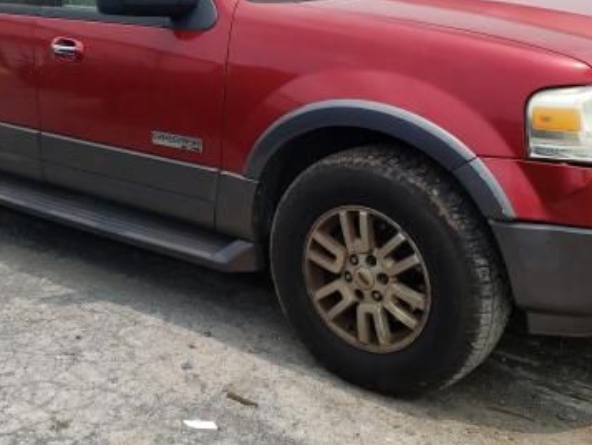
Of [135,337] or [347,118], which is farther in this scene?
[135,337]

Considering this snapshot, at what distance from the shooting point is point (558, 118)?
2602 mm

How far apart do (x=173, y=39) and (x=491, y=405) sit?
71.1 inches

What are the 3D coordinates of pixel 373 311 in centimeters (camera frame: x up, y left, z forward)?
(-30, -26, 306)

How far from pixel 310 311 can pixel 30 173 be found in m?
1.82

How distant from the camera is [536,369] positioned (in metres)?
3.40

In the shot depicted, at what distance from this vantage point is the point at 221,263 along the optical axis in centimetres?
347

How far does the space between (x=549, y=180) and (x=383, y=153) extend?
0.57 metres

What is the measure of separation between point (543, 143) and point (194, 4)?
1464 millimetres

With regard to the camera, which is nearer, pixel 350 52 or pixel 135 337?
pixel 350 52

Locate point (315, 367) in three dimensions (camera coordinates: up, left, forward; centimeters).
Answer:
(-54, -7, 339)

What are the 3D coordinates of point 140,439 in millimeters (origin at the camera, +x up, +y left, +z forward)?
(-700, 506, 2907)

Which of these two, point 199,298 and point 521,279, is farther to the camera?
point 199,298

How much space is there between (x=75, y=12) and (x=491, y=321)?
226 cm

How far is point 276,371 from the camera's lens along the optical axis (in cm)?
336

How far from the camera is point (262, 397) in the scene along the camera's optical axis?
125 inches

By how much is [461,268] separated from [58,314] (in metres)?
1.90

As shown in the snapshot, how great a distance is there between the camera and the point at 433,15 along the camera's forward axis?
3.02 meters

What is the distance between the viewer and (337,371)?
10.6 ft

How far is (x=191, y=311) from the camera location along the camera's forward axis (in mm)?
3906

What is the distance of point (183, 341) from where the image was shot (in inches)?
142
